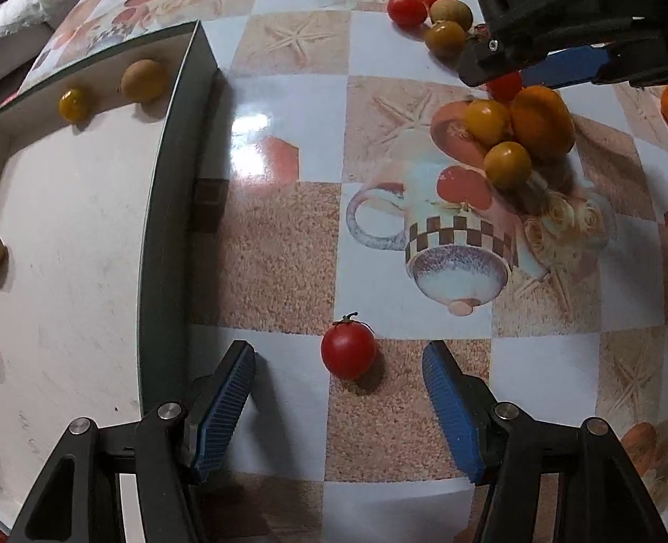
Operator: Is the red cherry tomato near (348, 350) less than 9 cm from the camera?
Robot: no
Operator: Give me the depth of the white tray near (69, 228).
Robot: roughly 13.1 cm
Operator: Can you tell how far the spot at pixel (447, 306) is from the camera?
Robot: roughly 12.6 cm
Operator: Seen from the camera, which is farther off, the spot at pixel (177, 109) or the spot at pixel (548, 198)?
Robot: the spot at pixel (548, 198)
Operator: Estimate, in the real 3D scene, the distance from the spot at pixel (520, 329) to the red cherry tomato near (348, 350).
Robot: roughly 7.6 cm
